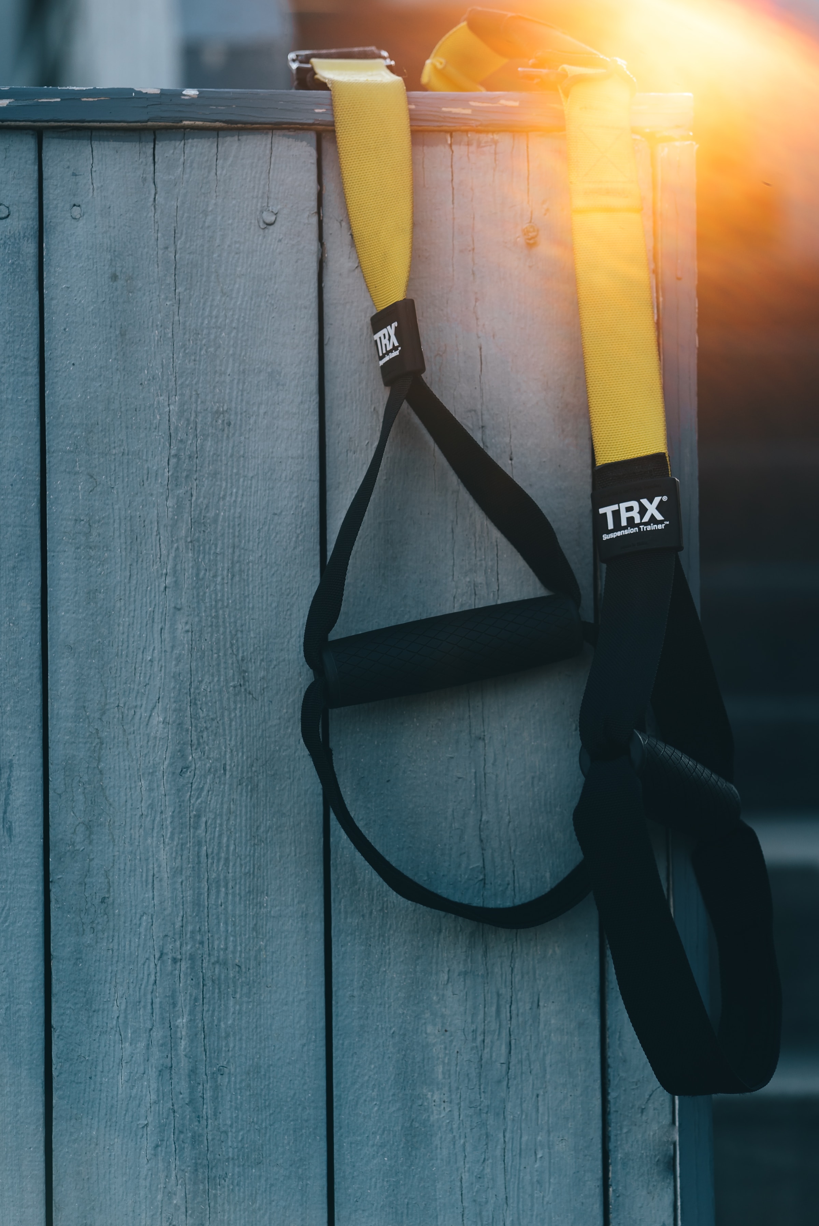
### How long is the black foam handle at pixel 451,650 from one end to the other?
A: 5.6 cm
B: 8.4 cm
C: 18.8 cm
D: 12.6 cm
D: 12.6 cm

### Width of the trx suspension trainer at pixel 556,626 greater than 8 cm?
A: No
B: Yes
B: Yes

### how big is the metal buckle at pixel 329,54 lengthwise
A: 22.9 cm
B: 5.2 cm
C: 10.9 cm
B: 5.2 cm

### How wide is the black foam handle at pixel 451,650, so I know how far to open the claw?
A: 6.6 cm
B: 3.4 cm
B: 3.4 cm

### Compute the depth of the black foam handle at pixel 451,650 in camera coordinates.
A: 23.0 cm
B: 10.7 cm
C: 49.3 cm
C: 49.3 cm

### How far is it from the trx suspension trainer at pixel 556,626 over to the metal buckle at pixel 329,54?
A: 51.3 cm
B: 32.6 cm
B: 32.6 cm

